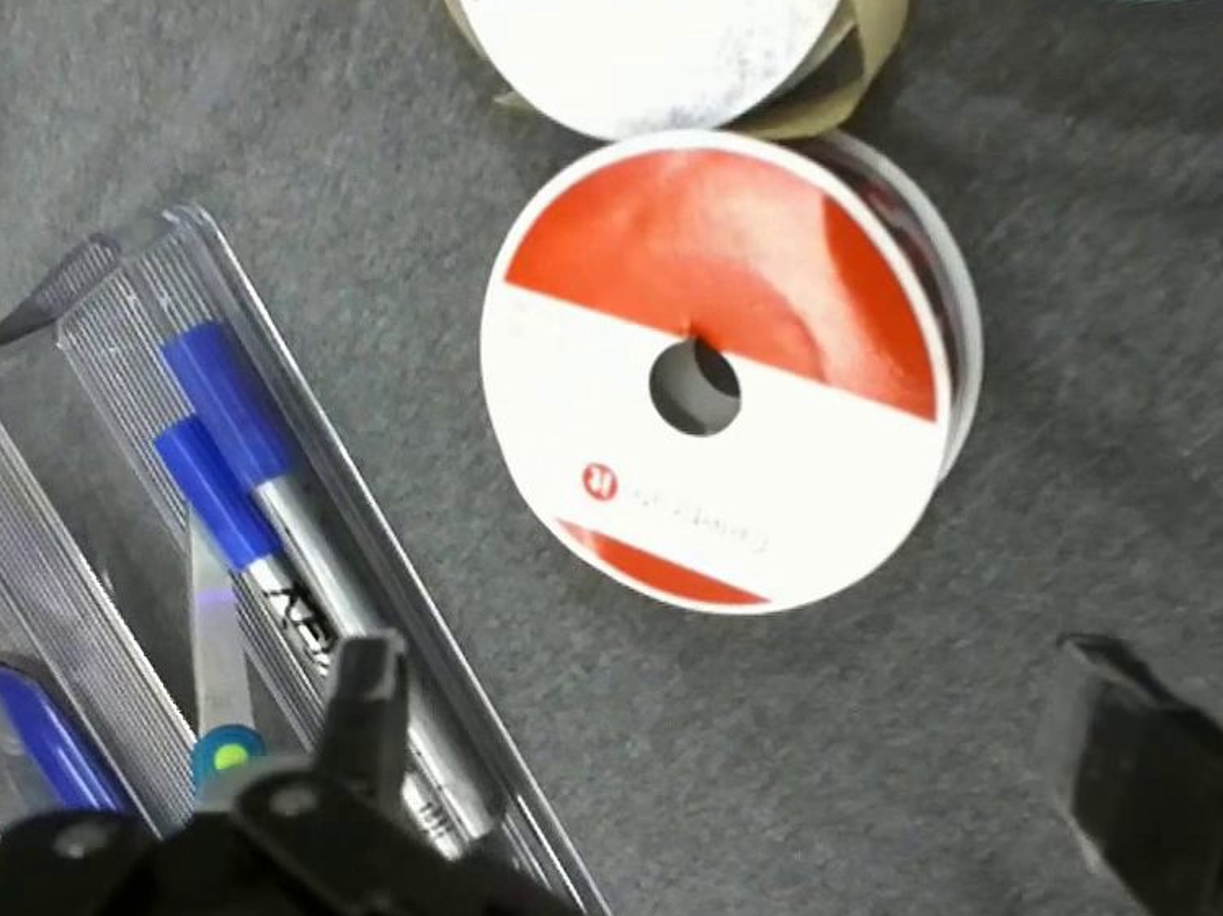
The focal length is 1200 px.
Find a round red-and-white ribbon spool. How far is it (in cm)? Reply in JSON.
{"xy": [769, 422], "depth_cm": 23.5}
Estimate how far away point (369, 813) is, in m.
0.113
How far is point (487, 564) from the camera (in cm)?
33.0
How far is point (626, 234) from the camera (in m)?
0.235
